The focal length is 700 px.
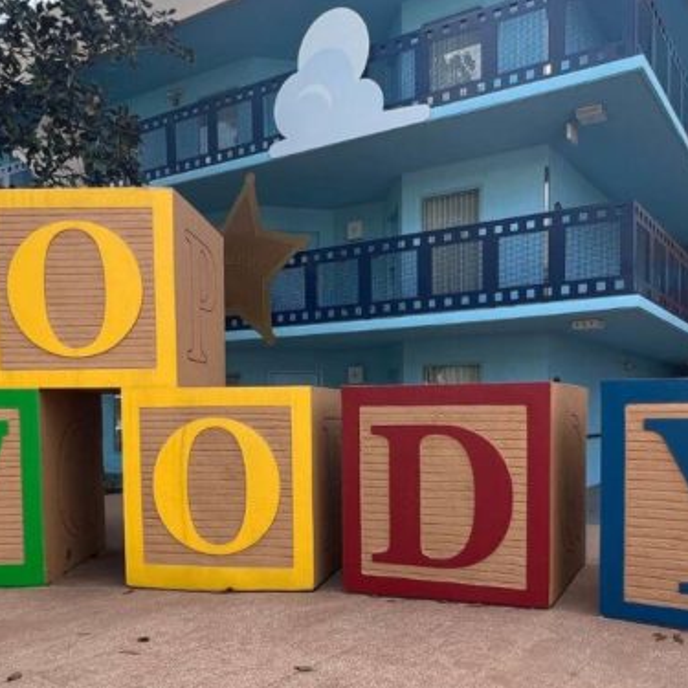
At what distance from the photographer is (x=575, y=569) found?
5799mm

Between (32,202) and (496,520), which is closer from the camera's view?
(496,520)

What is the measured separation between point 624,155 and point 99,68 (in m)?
11.2

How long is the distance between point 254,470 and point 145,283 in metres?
1.93

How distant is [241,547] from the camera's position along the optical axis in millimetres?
5701

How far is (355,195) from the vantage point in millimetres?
14874

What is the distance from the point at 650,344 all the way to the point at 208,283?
10310mm

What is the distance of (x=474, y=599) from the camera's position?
504 cm

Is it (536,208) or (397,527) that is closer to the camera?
(397,527)

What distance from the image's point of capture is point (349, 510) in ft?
18.2

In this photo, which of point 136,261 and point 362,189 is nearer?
point 136,261

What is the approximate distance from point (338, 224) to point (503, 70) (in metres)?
5.66

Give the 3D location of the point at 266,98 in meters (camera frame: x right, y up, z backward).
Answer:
(-1.34, 4.35, -13.85)

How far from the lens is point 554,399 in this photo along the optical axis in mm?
5075

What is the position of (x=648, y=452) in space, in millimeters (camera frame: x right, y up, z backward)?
(2070, -738, -4551)

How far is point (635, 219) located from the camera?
9697 mm

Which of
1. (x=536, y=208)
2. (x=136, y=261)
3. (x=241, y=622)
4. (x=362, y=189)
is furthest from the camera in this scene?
(x=362, y=189)

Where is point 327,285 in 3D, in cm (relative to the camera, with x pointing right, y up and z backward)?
(-25, 95, -1274)

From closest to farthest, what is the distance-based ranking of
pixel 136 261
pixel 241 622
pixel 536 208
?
pixel 241 622
pixel 136 261
pixel 536 208

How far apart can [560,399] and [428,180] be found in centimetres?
864

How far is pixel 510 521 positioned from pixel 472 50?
9.15 meters

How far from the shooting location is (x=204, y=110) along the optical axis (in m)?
14.6

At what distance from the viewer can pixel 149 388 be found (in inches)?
242
